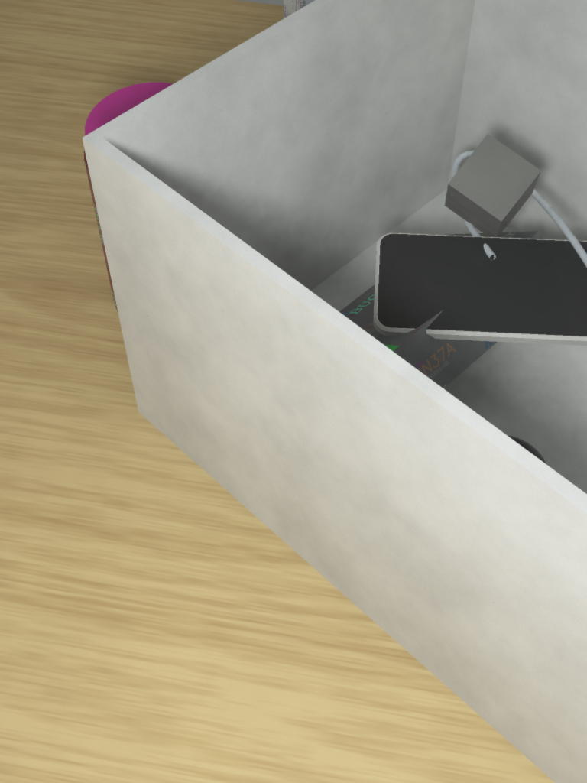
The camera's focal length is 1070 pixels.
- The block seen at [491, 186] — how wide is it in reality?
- 43 millimetres.
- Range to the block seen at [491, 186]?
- 615 millimetres.
